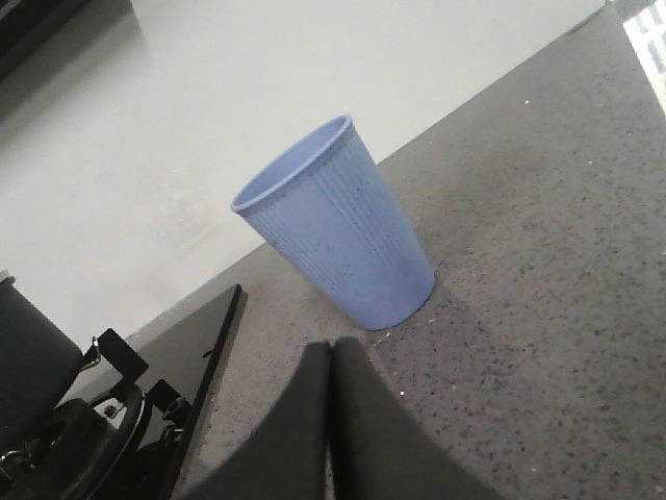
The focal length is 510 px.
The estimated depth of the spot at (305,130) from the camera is 22.5 inches.
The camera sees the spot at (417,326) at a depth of 11.0 inches.
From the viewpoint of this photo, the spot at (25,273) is 24.1 inches away.
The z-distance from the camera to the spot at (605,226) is 9.9 inches.
